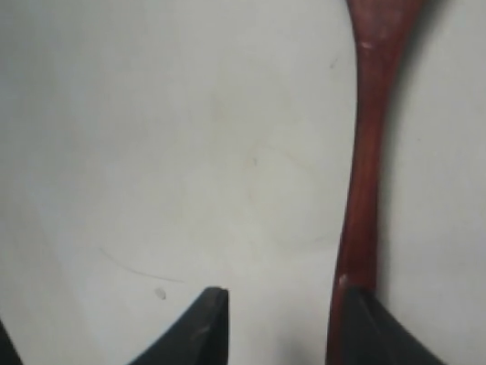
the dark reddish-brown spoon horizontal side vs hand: Right.
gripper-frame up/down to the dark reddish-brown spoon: Up 7 cm.
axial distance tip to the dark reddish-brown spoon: 2 cm.
